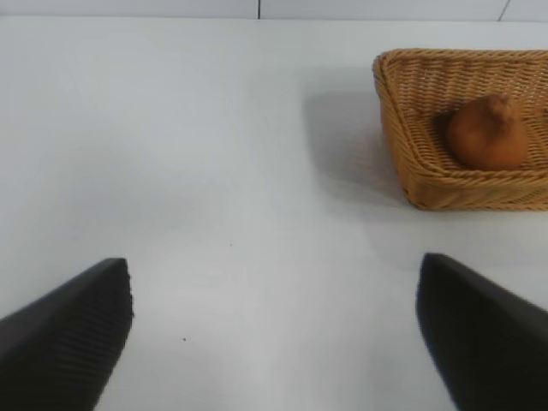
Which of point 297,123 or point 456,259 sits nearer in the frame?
point 456,259

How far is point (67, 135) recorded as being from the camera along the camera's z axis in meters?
0.50

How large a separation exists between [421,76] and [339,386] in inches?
13.62

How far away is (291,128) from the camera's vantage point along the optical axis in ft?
1.73

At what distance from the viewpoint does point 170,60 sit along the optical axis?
595mm

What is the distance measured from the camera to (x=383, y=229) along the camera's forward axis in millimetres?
444

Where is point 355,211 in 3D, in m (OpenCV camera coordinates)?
(0.079, 0.018, 0.456)

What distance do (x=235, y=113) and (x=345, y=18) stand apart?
273 mm

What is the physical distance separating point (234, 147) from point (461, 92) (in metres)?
0.28

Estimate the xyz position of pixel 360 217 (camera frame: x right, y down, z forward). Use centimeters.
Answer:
(8.2, 2.4, 45.2)

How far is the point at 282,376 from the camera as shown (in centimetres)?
34.9

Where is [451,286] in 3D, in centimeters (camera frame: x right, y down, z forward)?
(3.9, 2.1, 10.1)

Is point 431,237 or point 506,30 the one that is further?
point 506,30

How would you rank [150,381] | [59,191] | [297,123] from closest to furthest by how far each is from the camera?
[150,381] < [59,191] < [297,123]

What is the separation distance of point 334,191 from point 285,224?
70 mm

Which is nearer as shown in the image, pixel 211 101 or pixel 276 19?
pixel 211 101

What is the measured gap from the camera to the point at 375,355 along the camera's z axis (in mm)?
364

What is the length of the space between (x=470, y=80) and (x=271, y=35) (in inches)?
11.25

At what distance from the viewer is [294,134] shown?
52.3 cm

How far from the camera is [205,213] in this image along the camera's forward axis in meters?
0.44

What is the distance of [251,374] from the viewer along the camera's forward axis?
34.8 cm

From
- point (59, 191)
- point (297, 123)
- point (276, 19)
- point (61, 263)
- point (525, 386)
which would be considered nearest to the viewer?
point (525, 386)

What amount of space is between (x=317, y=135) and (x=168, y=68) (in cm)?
22.2
